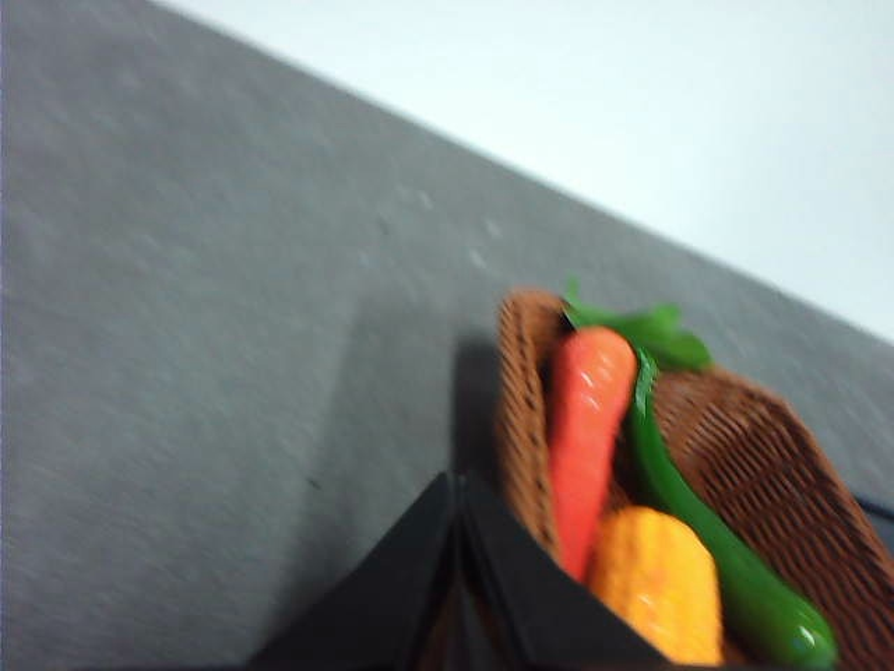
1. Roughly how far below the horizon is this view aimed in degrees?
32 degrees
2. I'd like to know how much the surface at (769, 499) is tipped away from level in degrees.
67 degrees
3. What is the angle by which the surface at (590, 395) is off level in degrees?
31 degrees
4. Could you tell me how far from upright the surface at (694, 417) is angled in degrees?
20 degrees
